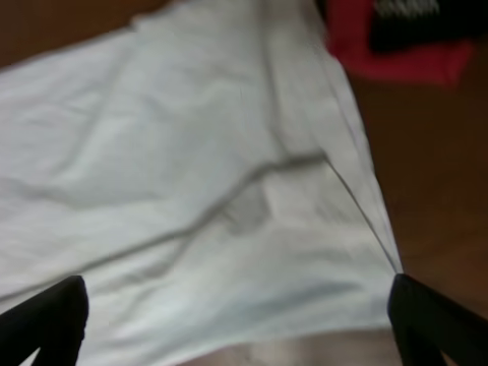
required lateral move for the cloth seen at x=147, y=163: left
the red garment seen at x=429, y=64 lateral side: right
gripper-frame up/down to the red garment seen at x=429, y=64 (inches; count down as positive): -2
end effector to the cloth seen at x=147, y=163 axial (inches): 8
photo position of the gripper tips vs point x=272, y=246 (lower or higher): lower
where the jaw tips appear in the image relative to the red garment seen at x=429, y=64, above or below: below
